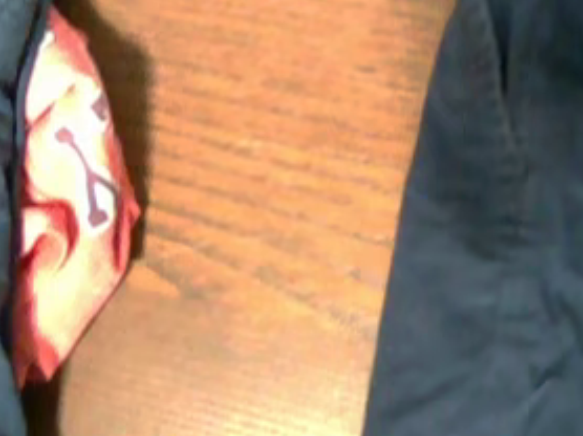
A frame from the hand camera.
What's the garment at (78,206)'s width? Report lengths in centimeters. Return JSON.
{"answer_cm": 4.2}
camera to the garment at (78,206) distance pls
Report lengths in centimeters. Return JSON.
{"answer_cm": 26.3}
